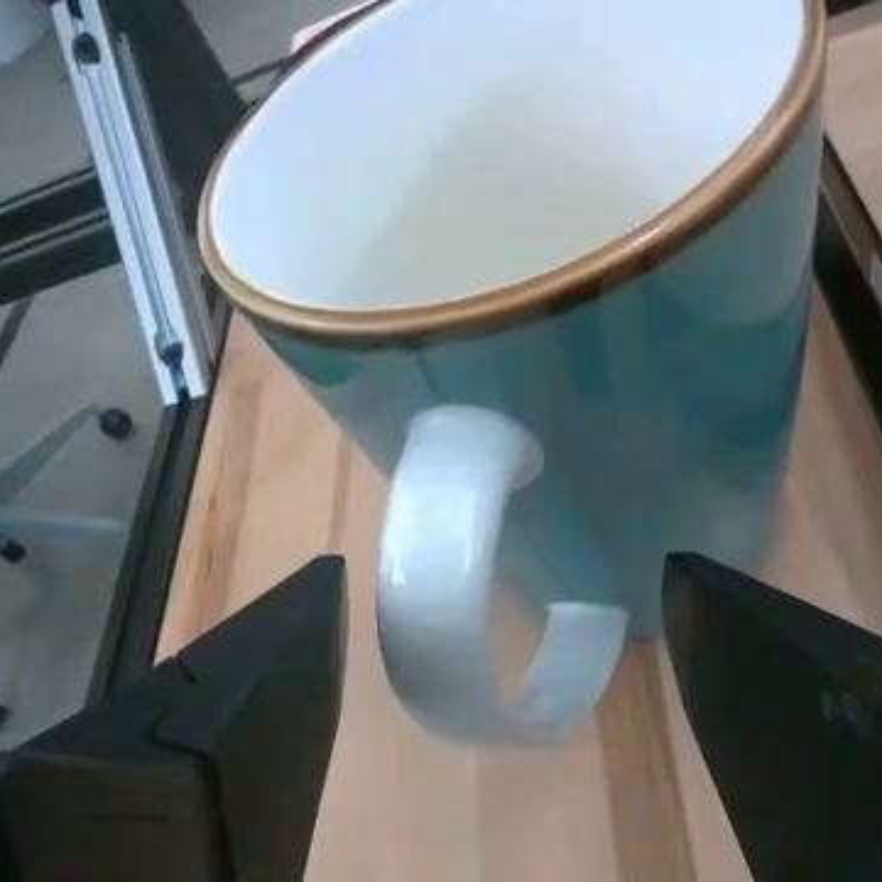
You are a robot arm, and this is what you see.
Question: Compute the displacement from the fingertips to the teal mug in the end-effector frame.
Answer: Right: 11 mm / up: 16 mm / forward: 10 mm

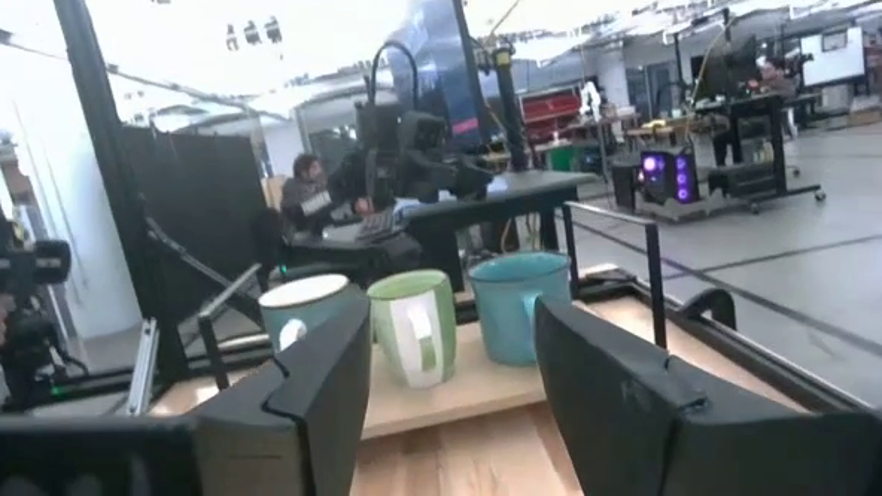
Question: Compute the displacement from the fingertips to the teal mug located at (510, 337) in the end-effector frame.
A) left: 93 mm / down: 217 mm / forward: 325 mm
B) right: 93 mm / down: 217 mm / forward: 325 mm
C) right: 93 mm / up: 217 mm / forward: 325 mm
D) left: 93 mm / up: 217 mm / forward: 325 mm
Answer: B) right: 93 mm / down: 217 mm / forward: 325 mm

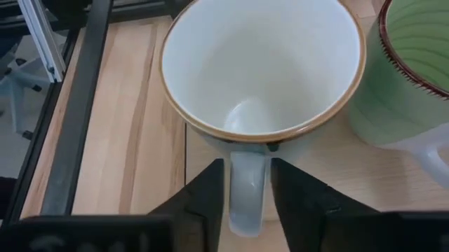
Question: Compute the displacement from the fingertips to the teal mug located at (400, 101) in the end-effector frame.
A) left: 79 mm / up: 28 mm / forward: 17 mm
B) right: 79 mm / up: 28 mm / forward: 17 mm
C) left: 79 mm / down: 28 mm / forward: 17 mm
D) right: 79 mm / down: 28 mm / forward: 17 mm
Answer: B) right: 79 mm / up: 28 mm / forward: 17 mm

